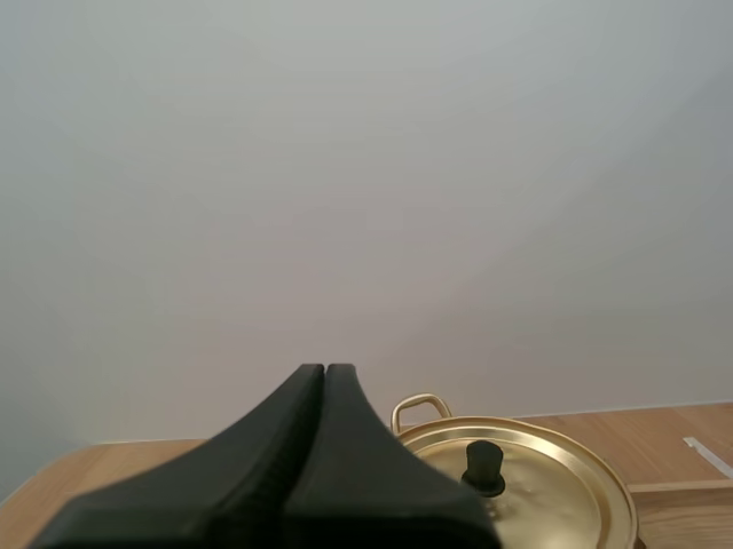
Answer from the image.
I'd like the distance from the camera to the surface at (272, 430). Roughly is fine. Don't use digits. eighty millimetres
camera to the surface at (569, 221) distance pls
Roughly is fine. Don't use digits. four hundred forty-eight millimetres
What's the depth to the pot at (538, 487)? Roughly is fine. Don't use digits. two hundred eighty-two millimetres
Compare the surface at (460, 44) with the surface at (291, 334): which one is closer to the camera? the surface at (460, 44)
